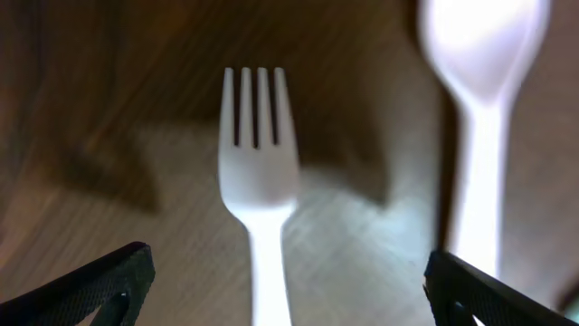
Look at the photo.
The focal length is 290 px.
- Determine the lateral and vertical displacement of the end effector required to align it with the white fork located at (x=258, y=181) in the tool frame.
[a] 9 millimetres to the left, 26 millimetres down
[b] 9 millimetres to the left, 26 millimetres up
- [b] 9 millimetres to the left, 26 millimetres up
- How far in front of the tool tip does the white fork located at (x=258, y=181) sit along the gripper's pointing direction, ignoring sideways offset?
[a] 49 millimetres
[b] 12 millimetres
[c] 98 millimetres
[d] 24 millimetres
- [b] 12 millimetres
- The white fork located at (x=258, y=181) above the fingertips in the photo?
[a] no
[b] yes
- [b] yes
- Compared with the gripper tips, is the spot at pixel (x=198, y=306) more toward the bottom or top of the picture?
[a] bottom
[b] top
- [a] bottom
